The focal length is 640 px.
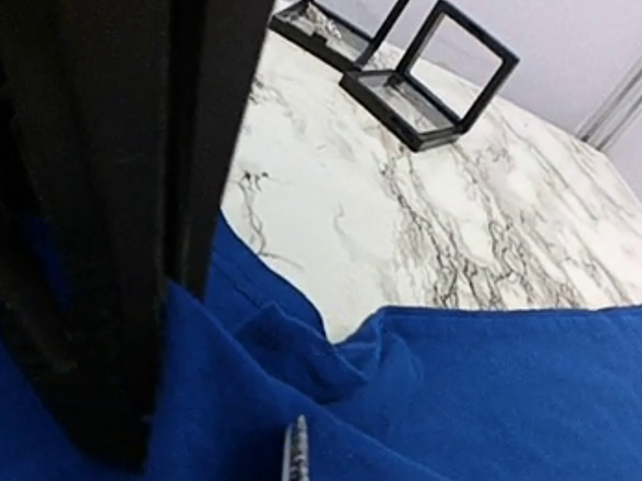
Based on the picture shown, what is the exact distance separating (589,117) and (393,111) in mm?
449

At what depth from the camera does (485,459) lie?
0.221m

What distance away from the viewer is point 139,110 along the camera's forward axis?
0.069 metres

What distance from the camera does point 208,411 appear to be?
89 mm

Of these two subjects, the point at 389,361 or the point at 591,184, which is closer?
the point at 389,361

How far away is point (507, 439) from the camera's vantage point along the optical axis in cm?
23.6

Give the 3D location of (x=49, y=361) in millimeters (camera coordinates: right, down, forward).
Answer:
(-40, 17, 86)

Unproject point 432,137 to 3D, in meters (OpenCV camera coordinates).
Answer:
(0.070, -0.065, 0.395)

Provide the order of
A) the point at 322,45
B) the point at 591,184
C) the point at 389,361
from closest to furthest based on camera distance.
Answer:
the point at 389,361, the point at 322,45, the point at 591,184

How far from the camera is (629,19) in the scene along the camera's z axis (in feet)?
2.098

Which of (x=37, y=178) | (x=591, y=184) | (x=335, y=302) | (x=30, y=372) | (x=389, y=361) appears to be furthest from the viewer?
(x=591, y=184)

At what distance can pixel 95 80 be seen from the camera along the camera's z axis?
0.205 ft

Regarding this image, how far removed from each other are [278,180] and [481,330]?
11.4cm

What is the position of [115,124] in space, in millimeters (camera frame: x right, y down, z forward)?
(-22, -13, 66)

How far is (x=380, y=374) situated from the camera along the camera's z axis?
21.4 cm

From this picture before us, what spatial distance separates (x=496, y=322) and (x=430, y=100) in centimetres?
20.4

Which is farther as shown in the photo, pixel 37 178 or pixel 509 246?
pixel 509 246

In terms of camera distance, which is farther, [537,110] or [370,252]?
[537,110]

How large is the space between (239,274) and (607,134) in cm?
64.6

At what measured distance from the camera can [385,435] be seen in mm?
202

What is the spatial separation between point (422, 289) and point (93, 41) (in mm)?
238

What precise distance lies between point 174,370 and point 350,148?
0.271m

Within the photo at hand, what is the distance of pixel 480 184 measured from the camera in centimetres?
40.8
